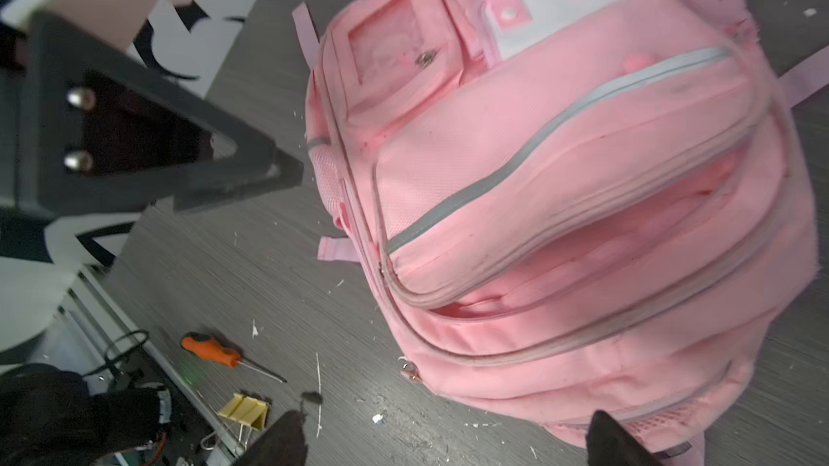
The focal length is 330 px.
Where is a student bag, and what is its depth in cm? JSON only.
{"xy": [556, 187], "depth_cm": 16.6}
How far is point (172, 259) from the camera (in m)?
0.484
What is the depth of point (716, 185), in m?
0.169
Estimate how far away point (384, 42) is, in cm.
29.1
